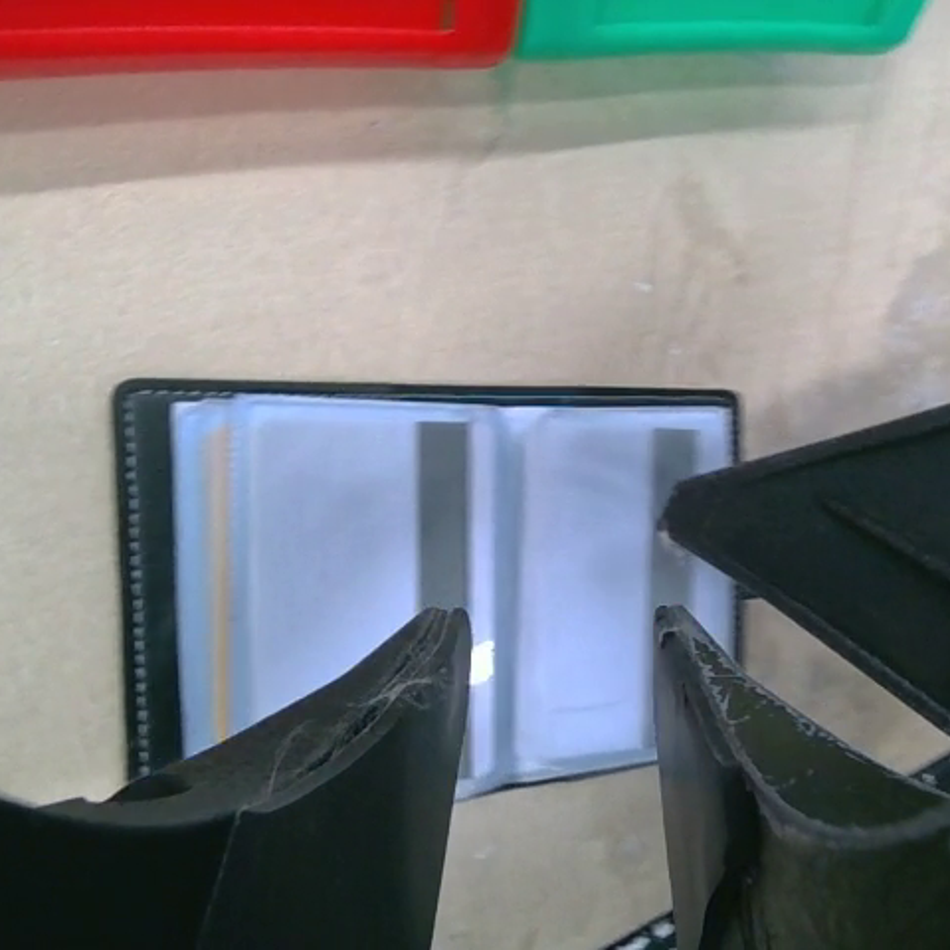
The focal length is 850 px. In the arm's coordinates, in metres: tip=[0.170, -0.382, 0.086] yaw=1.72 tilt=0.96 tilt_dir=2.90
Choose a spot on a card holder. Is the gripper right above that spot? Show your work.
Card holder: at (335, 505)
Where the gripper would land: (435, 592)
Offset right in the image ~ -0.025 m
Offset up in the image ~ 0.022 m
Image right, in the arm's axes = (cos(yaw), sin(yaw)) = (cos(1.72), sin(1.72)) = (-0.149, 0.989)
Image up, in the arm's axes = (-sin(yaw), cos(yaw)) = (-0.989, -0.149)
Move = offset right * image right + offset up * image up = -0.025 * (-0.149, 0.989) + 0.022 * (-0.989, -0.149) = (-0.018, -0.028) m
Target = tip + move = (0.170, -0.382) + (-0.018, -0.028) = (0.152, -0.410) m
Distance to move = sqrt((-0.018)**2 + (-0.028)**2) = 0.033 m
Lined up (within 0.02 m)? 0.033 >= 0.02, so no
